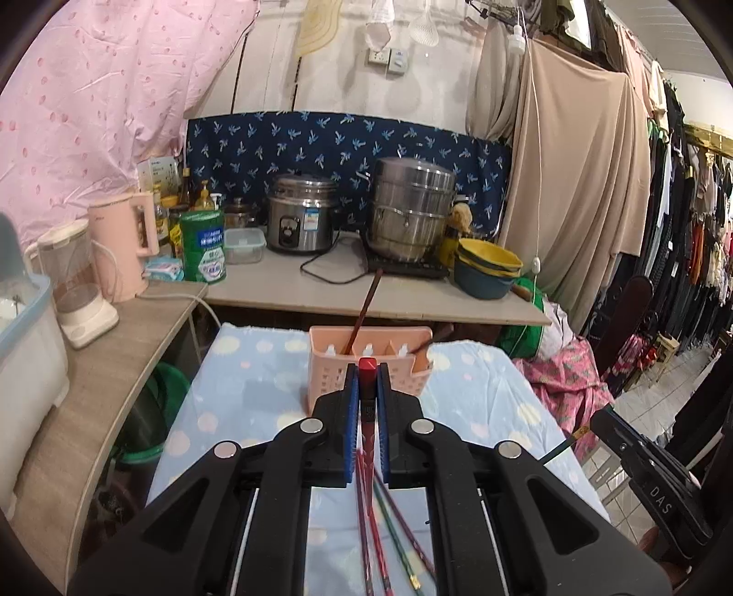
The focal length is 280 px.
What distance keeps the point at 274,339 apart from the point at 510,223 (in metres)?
1.089

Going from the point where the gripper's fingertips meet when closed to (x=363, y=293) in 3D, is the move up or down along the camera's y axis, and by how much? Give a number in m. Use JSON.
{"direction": "up", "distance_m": 0.046}

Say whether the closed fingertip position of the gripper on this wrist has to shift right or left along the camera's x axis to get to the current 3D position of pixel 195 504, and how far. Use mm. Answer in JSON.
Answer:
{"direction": "left", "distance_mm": 41}

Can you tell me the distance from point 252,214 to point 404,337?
0.857 meters

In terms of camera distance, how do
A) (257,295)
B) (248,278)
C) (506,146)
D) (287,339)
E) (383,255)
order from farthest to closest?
(506,146)
(383,255)
(248,278)
(257,295)
(287,339)

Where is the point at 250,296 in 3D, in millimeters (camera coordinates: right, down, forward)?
(-297, -2, 673)

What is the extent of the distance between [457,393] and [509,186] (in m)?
0.979

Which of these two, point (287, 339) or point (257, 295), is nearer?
point (287, 339)

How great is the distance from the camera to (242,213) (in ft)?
3.216

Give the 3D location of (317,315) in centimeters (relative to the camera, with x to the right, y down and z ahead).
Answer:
(-13.3, 4.8, 74.3)

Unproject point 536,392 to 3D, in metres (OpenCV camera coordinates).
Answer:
(0.631, 0.354, 0.873)

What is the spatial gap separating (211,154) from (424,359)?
1179 mm

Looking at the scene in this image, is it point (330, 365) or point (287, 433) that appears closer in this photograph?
point (287, 433)

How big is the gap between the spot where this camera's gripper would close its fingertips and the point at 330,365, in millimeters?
232

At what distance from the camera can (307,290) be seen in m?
0.746

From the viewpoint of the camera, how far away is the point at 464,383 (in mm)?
546

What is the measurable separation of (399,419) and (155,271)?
810 millimetres

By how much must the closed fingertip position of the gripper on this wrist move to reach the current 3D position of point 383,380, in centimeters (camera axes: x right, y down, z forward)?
(0.6, -0.3, -2.6)

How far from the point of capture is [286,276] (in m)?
0.806

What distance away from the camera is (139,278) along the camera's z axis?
1.735 ft

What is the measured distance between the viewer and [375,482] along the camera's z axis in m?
0.332

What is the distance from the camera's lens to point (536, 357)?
0.929 metres

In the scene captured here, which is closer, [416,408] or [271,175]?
[416,408]

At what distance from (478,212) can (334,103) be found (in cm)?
80.0

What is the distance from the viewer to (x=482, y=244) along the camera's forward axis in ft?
3.198

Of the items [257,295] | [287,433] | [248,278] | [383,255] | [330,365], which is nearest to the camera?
[287,433]

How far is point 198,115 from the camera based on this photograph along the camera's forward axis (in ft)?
3.010
